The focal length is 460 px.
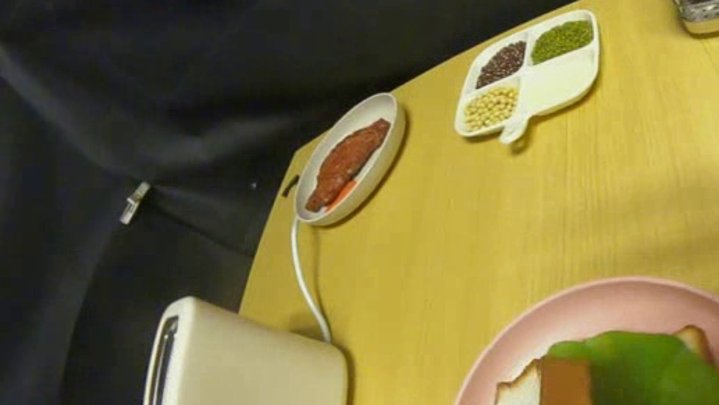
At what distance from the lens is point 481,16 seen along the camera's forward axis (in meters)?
0.556

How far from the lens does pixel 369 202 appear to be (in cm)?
52.8

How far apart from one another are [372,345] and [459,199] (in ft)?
0.543

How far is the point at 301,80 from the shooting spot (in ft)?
2.466

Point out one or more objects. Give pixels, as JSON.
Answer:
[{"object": "leafy greens", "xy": [682, 395]}, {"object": "white cable", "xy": [301, 277]}]

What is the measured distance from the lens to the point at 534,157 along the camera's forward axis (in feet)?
1.136

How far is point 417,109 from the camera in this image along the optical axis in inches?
22.25

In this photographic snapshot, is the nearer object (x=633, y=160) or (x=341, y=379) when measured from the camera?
(x=633, y=160)

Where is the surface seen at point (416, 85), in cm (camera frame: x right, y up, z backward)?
(6.9, 18.4, -61.7)

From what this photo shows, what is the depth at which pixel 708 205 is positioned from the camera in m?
0.204

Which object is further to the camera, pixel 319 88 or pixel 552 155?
pixel 319 88

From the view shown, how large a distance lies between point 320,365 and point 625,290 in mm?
250

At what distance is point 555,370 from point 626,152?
0.734ft

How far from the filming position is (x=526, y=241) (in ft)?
1.004

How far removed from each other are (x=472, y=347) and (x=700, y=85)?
276 mm

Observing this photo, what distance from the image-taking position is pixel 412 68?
2.204 ft

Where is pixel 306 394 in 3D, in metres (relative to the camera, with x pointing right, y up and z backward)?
(-0.055, -0.165, -0.334)
